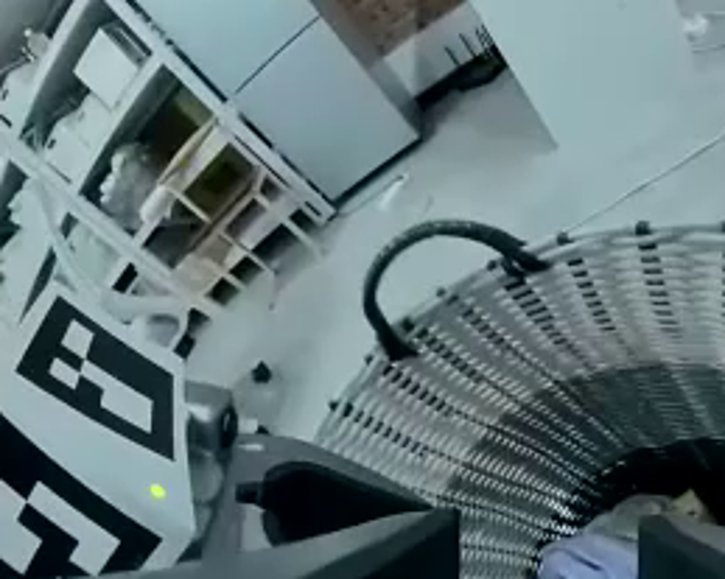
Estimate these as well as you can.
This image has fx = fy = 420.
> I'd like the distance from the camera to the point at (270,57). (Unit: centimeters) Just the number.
167.0
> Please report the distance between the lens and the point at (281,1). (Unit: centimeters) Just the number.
152.3
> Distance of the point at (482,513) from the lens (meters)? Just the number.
0.368
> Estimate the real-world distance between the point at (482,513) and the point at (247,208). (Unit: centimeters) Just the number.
211.2
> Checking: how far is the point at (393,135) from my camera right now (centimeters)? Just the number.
182.0
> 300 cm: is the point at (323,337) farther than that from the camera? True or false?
False.
